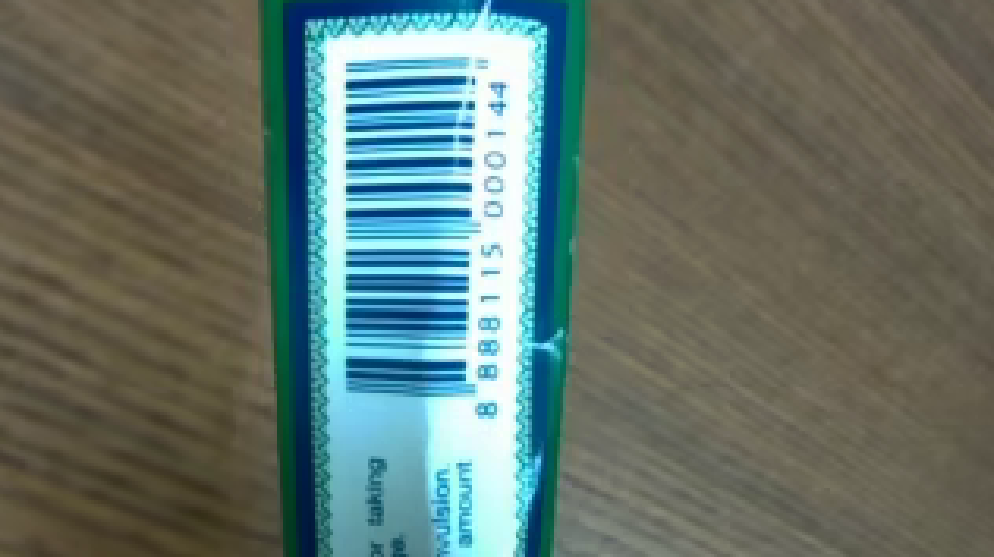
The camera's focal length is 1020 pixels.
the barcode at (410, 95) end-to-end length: 2.2 cm
